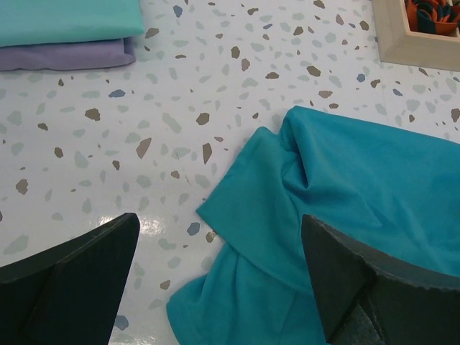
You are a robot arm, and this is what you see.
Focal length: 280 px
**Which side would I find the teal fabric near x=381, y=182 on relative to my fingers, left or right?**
Right.

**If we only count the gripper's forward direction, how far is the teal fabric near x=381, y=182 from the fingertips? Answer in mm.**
Roughly 136mm.

